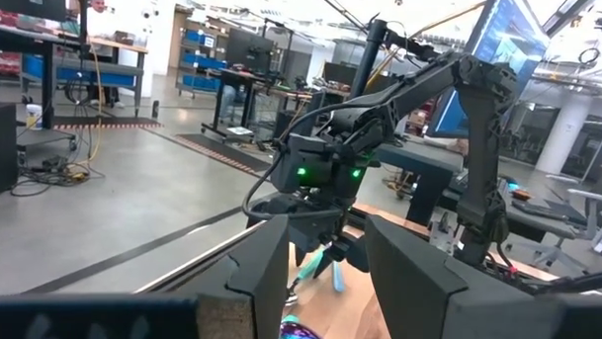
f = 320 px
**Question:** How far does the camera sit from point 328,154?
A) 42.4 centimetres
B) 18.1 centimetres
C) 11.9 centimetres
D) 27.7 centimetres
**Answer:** A

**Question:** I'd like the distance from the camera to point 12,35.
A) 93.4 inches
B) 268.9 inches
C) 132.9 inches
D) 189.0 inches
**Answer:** A

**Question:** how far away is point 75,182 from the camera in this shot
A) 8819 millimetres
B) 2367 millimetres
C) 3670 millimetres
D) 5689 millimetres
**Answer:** B

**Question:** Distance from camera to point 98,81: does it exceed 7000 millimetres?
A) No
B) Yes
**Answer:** A

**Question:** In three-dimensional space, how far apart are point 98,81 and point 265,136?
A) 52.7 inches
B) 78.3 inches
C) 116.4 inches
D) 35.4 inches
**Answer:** B

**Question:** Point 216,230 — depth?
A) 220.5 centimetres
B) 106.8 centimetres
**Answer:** A

